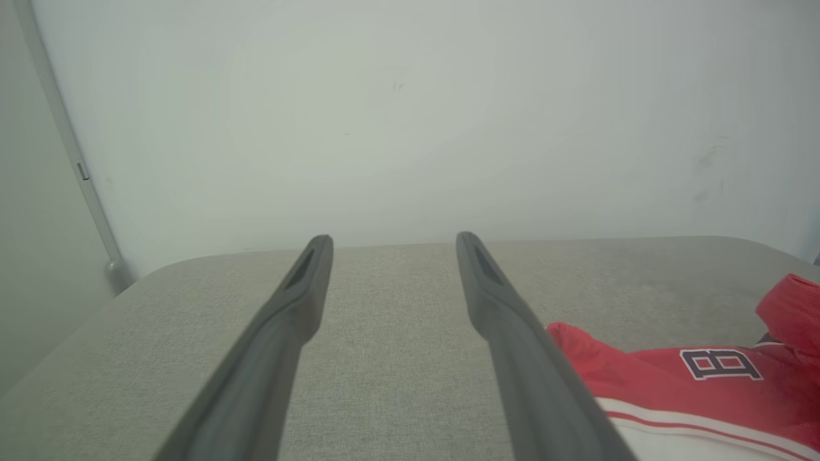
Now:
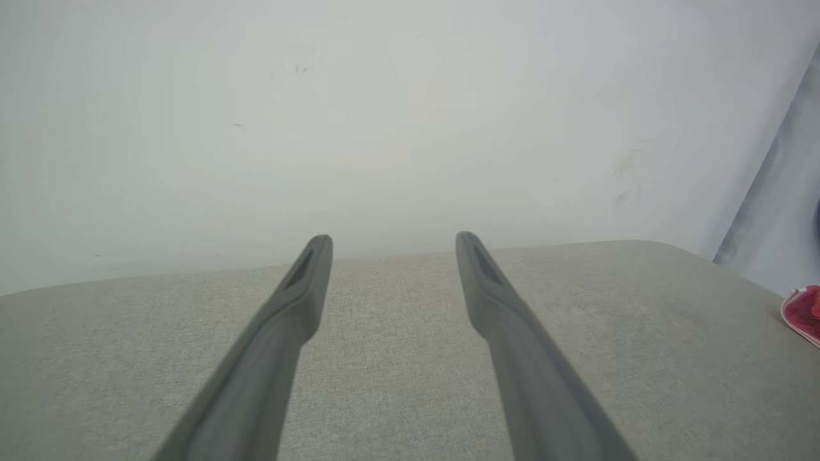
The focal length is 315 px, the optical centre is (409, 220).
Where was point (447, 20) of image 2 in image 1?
[523, 33]
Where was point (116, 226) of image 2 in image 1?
[251, 212]
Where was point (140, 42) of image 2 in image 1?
[278, 68]
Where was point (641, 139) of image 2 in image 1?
[720, 134]
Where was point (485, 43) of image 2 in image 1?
[558, 50]
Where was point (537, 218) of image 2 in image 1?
[608, 212]
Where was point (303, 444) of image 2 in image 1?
[427, 350]
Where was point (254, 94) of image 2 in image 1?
[360, 105]
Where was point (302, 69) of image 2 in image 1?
[399, 83]
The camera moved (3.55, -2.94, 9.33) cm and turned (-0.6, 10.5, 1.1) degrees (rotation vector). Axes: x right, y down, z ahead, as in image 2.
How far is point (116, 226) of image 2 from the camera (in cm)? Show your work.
In image 1: (251, 212)
Lens distortion: too large to triangulate
Estimated depth ≈ 53.5 cm
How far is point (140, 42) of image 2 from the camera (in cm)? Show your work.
In image 1: (278, 68)
Lens distortion: too large to triangulate
Estimated depth ≈ 43.9 cm
